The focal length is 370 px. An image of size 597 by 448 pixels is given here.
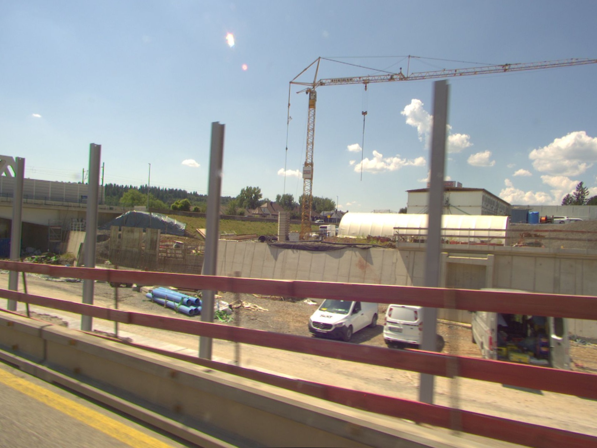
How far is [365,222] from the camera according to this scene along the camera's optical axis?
62807 mm

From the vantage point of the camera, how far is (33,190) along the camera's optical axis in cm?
6718

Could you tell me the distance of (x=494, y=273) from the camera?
23.8m

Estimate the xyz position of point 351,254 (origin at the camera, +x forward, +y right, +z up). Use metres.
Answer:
(29.71, 4.31, -2.34)

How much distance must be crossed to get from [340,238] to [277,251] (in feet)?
103

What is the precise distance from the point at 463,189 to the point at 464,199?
6.26 feet

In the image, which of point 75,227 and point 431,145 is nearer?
point 431,145

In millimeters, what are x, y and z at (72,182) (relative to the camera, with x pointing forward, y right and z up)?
(71411, -43681, 7633)

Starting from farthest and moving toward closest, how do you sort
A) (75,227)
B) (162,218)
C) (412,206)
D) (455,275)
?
(412,206) > (162,218) > (75,227) > (455,275)

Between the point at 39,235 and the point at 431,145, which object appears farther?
the point at 39,235

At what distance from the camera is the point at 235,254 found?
3599 centimetres

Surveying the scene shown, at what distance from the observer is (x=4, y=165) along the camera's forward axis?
239 ft

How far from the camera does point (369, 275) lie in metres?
28.5

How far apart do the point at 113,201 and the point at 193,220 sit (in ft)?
47.7

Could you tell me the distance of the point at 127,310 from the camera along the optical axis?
1995cm

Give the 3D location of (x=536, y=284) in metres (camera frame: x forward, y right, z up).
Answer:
(22.75, 14.96, -3.63)

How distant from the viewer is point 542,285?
2256cm

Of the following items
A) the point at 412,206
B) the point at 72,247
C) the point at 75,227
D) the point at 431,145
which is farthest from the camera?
the point at 412,206

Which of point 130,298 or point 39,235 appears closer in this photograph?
point 130,298

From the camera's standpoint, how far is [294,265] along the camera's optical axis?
32.2 m

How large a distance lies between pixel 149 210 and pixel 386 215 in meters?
43.1

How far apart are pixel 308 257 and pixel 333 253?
7.71 ft

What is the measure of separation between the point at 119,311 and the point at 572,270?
26438 mm
